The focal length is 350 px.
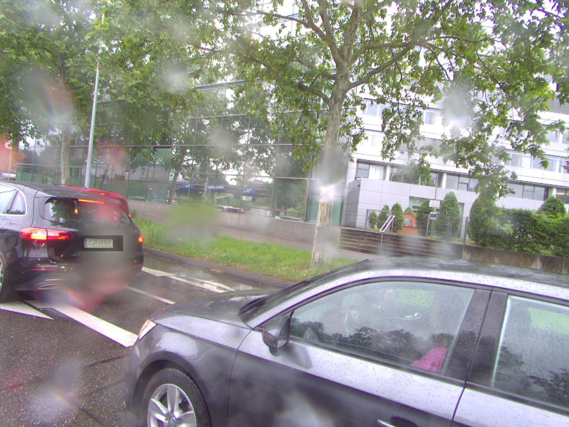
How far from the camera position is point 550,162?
8039mm

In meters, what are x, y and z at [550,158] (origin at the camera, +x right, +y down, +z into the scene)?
(6.28, -1.24, 8.03)

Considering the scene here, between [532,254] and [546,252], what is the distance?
276cm

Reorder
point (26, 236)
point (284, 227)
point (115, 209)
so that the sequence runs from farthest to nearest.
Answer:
point (284, 227) > point (115, 209) > point (26, 236)

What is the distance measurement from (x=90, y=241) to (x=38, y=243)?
23.2 inches

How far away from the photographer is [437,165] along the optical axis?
43592 millimetres

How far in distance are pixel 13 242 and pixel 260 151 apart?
24.6m

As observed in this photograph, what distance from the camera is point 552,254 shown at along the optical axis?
14.2m

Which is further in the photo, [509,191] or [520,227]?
[520,227]

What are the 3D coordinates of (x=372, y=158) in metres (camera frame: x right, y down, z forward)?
(11.06, -6.58, 43.38)

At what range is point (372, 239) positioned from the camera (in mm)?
19073

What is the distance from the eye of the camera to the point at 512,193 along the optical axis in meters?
8.69

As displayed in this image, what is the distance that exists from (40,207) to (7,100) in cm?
2132

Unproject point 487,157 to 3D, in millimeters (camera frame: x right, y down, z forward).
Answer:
(5015, -1332, 8469)

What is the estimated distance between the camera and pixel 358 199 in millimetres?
37545

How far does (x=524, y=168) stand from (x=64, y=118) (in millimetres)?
49348

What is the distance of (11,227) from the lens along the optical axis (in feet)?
14.8

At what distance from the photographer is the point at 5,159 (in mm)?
62804

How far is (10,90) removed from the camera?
18.7m

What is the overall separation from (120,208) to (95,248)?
2.17 ft

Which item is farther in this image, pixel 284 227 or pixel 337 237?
pixel 284 227

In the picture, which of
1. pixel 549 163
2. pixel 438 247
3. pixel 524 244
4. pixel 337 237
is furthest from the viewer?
pixel 337 237
